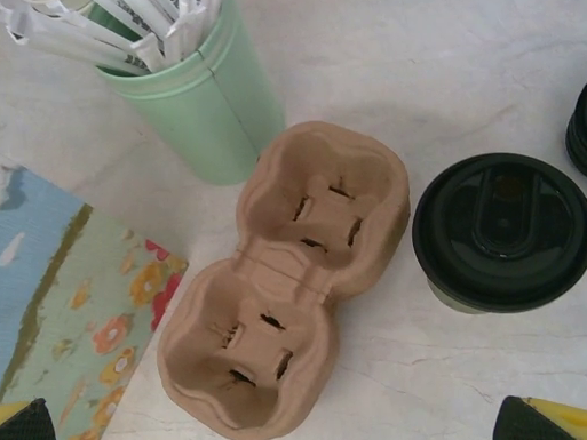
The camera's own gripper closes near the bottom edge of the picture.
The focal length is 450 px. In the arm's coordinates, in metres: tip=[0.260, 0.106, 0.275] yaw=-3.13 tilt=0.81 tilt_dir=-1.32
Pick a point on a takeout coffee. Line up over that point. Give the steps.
Takeout coffee: at (505, 232)
Where the gripper would land: (358, 409)
Error right in the picture ≈ 0.088 m
Error up in the picture ≈ 0.087 m
Picture right, in the arm's axes = (cos(yaw), sin(yaw)) = (cos(-3.13), sin(-3.13)) = (-1.000, -0.012)
Picture up, in the arm's axes = (-sin(yaw), cos(yaw)) = (0.012, -1.000)
Move = error right * picture right + error up * picture up = 0.088 * (-1.000, -0.012) + 0.087 * (0.012, -1.000) = (-0.087, -0.088) m
New position = tip + move = (0.260, 0.106) + (-0.087, -0.088) = (0.173, 0.018) m
Distance to move = sqrt((-0.087)^2 + (-0.088)^2) = 0.124 m
Lined up before moving (within 0.02 m)? 0.124 >= 0.02, so no
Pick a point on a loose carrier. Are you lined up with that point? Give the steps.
Loose carrier: at (288, 280)
Where the gripper would land: (358, 409)
Error right in the picture ≈ -0.032 m
Error up in the picture ≈ 0.078 m
Picture right, in the arm's axes = (cos(yaw), sin(yaw)) = (cos(-3.13), sin(-3.13)) = (-1.000, -0.012)
Picture up, in the arm's axes = (-sin(yaw), cos(yaw)) = (0.012, -1.000)
Move = error right * picture right + error up * picture up = -0.032 * (-1.000, -0.012) + 0.078 * (0.012, -1.000) = (0.033, -0.078) m
New position = tip + move = (0.260, 0.106) + (0.033, -0.078) = (0.293, 0.028) m
Distance to move = sqrt(0.033^2 + (-0.078)^2) = 0.085 m
Lined up (within 0.02 m)? 0.085 >= 0.02, so no
